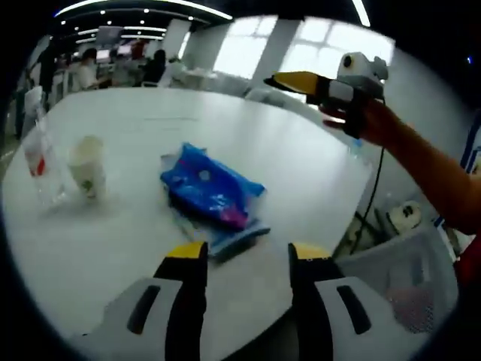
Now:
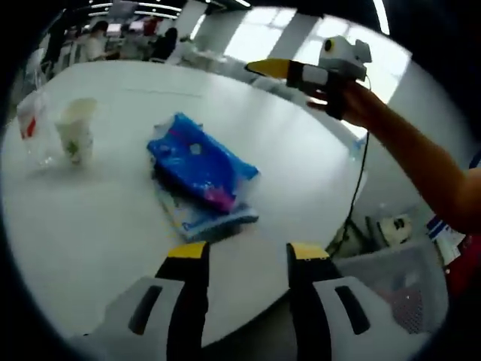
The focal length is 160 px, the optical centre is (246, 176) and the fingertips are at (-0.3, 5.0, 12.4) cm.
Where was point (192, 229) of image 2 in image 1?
[214, 247]
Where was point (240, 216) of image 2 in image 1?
[255, 230]
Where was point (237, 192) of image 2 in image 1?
[248, 209]
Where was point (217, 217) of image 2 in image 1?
[235, 234]
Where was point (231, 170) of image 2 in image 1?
[239, 190]
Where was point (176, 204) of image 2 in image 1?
[195, 228]
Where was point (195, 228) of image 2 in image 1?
[217, 246]
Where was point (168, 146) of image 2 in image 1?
[180, 176]
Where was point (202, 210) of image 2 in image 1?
[218, 230]
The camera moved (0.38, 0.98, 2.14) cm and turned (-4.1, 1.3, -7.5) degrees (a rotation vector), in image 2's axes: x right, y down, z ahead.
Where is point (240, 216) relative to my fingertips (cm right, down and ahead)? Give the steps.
In image 1: (255, 230)
Lens distortion: small
With the camera's turn undone = (255, 230) rotated by (4.1, -1.3, 7.5) degrees = (245, 218)
Parallax in x = 245 - 240 = 5 px, too small to triangulate
Depth ≈ 18.8 cm
Right of the camera = (x - centre x) × depth / focal length = (240 - 246) × 18.8 / 160 = -0.7 cm
Down from the camera = (y - centre y) × depth / focal length = (216 - 176) × 18.8 / 160 = 4.7 cm
From the fingertips = (right, down, depth) - fingertips = (-0.7, 4.7, 18.8) - (-0.3, 5.0, 12.4) = (-0.4, -0.3, 6.4) cm
If I closed now, would that point be between the fingertips? no
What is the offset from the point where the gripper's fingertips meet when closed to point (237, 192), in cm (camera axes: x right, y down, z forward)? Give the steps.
In image 1: (248, 209)
Lens distortion: small
With the camera's turn undone = (248, 209) rotated by (4.1, -1.3, 7.5) degrees = (241, 197)
Parallax in y = 197 - 192 = 5 px, too small to triangulate
Depth ≈ 18.8 cm
Right of the camera ≈ -1.2 cm
Down from the camera ≈ 1.8 cm
From the fingertips = (right, down, depth) - fingertips = (-1.2, 1.8, 18.8) - (-0.3, 5.0, 12.4) = (-0.9, -3.2, 6.4) cm
If I closed now, would that point be between the fingertips? no
